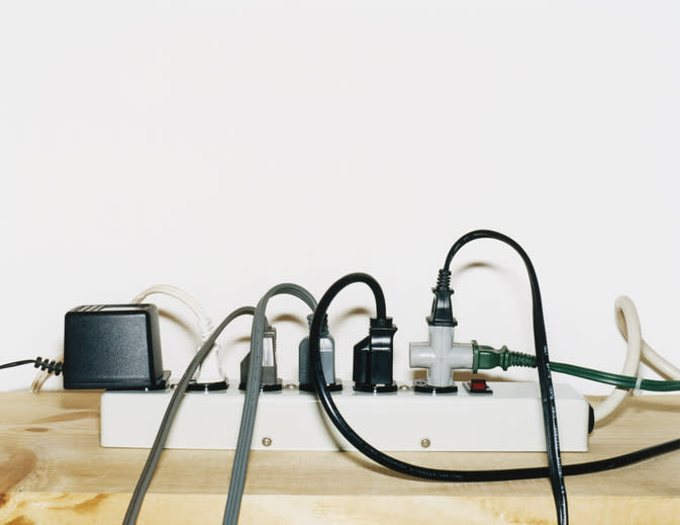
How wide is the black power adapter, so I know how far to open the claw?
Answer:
approximately 5.8 centimeters
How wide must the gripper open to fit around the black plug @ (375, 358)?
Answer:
approximately 2.3 centimeters
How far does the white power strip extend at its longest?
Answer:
approximately 29.1 centimeters
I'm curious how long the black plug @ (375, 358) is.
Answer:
approximately 4.5 centimeters
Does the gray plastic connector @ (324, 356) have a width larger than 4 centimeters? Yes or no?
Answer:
no
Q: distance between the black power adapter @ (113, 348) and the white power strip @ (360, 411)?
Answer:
approximately 15.3 centimeters
